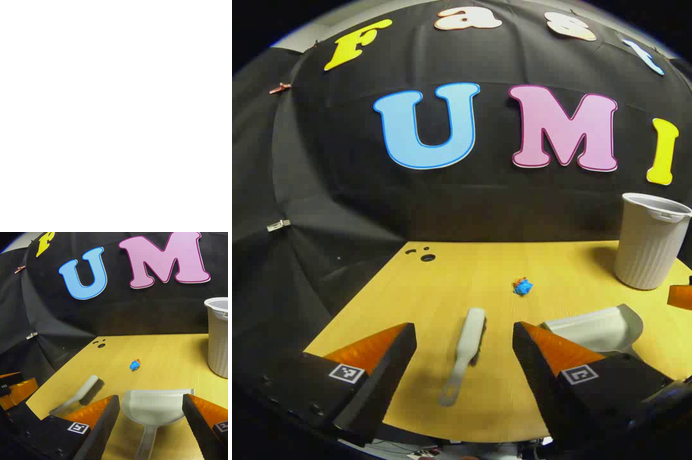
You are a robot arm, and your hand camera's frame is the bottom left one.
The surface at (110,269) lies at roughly 53.0 centimeters from the camera.
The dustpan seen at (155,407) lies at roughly 28.4 centimeters from the camera.
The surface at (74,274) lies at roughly 59.5 centimeters from the camera.
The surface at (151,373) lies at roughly 41.8 centimeters from the camera.
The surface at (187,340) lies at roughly 52.8 centimeters from the camera.
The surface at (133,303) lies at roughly 60.4 centimeters from the camera.
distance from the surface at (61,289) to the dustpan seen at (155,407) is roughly 86.2 centimeters
